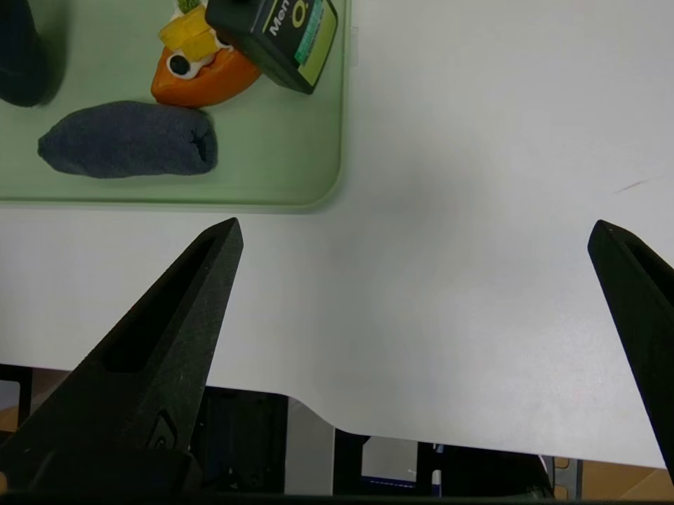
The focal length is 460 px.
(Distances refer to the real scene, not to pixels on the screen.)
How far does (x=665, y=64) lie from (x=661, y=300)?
0.954 feet

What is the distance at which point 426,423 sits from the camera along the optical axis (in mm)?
326

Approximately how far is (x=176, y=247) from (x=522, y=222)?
0.271 metres

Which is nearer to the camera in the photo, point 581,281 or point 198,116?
point 581,281

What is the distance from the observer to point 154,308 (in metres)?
0.093

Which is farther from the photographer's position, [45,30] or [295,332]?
[45,30]

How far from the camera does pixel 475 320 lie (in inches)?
12.49

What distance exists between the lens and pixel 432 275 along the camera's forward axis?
0.326 meters

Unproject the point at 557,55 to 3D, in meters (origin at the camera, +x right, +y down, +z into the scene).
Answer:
(0.153, -0.137, 0.305)

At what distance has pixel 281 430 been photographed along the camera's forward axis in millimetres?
456

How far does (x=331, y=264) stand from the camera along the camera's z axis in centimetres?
34.7

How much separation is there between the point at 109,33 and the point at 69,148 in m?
0.122

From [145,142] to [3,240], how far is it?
199mm

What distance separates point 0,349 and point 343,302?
322 millimetres

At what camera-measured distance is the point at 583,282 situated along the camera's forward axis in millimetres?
298

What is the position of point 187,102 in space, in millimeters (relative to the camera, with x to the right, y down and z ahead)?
(-112, -114, 355)

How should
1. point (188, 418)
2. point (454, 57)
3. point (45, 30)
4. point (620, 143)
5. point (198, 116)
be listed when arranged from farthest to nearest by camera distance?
1. point (45, 30)
2. point (198, 116)
3. point (454, 57)
4. point (620, 143)
5. point (188, 418)

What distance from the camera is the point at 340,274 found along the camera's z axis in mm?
345

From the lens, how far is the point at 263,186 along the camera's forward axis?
1.186 ft

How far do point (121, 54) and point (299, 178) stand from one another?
0.193 meters

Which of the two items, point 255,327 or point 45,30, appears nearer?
point 255,327

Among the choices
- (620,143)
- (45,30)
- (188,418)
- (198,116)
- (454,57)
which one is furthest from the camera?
(45,30)

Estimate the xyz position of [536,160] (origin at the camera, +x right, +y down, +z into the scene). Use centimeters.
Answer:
(13.9, -6.4, 30.8)
